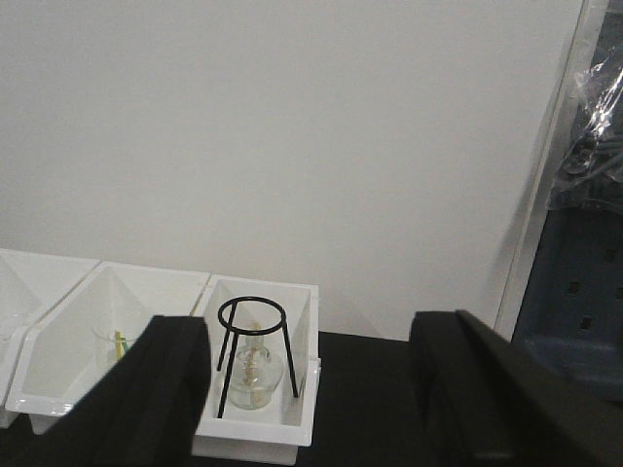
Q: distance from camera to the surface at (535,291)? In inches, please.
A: 28.4 in.
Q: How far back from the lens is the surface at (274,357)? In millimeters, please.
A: 601 mm.
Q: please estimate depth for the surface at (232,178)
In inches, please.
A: 27.9 in.
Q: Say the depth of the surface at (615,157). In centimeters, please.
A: 58.8 cm.
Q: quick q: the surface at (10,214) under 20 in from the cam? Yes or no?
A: No.
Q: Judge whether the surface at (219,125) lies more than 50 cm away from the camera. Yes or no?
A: Yes.
